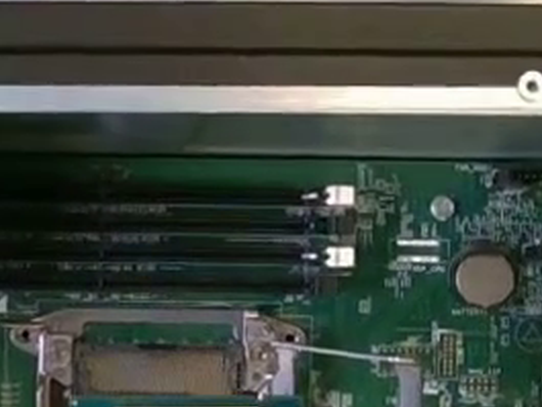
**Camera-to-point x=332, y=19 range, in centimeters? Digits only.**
13.7

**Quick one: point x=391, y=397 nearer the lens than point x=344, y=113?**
no

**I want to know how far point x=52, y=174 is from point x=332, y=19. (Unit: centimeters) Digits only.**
16.4

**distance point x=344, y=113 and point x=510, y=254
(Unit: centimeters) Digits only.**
17.5

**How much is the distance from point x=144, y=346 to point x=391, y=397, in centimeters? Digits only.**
8.9

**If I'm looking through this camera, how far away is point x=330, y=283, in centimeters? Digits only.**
27.1

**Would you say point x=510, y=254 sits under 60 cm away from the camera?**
yes

